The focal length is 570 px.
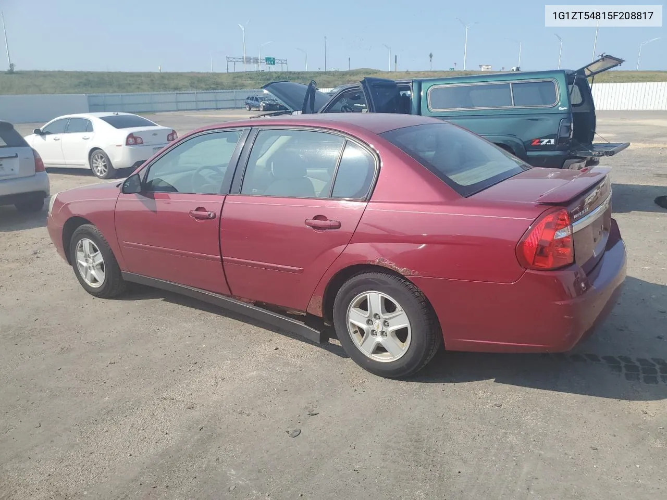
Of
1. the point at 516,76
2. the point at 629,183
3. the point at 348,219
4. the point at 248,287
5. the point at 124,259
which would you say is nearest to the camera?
the point at 348,219

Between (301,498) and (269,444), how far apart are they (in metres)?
0.47

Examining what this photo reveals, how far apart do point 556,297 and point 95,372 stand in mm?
3041

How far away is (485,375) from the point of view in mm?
3635

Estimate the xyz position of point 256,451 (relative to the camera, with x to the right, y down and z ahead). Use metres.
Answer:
(-0.41, 1.06, 2.96)

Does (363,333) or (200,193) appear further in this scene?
(200,193)

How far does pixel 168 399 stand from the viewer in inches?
138

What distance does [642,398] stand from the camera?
10.7ft

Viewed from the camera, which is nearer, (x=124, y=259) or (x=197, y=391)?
(x=197, y=391)

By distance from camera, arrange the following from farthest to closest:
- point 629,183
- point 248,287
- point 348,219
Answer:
point 629,183, point 248,287, point 348,219

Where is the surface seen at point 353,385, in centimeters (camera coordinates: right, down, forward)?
(12, 86, 358)

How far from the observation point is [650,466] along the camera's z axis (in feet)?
8.78

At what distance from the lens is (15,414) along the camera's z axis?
3434mm

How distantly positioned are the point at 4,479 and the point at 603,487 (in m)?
2.89

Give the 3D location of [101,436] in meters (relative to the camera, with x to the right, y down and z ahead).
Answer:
(-1.30, 1.04, 3.16)

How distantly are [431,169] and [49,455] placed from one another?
8.83 feet

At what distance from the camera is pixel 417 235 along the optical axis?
10.7 ft

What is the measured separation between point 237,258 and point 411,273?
140cm

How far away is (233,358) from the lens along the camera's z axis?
13.2 ft

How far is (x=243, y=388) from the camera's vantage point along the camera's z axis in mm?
3611

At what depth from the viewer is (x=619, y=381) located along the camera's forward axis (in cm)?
345

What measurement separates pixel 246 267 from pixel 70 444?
5.16ft

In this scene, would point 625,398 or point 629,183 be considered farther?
point 629,183
